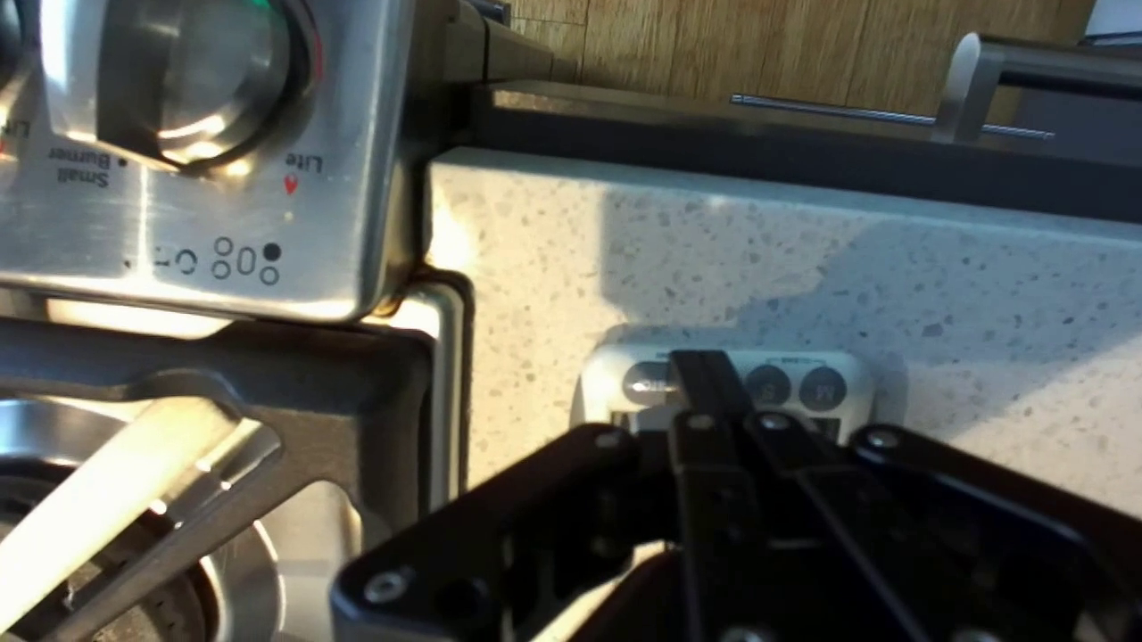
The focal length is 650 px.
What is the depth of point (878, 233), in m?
0.17
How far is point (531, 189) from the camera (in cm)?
17.2
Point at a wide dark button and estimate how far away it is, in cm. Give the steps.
Pixel: (823, 390)
Opposite edges: (800, 400), (843, 379)
Span in the image = sqrt((843 - 800)^2 + (400 - 379)^2) = 48 px
Real span ≈ 1.3 cm
Depth = focal length * real span / span in the image = 650 * 1.3 / 48 = 17.6 cm
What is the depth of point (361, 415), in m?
0.15
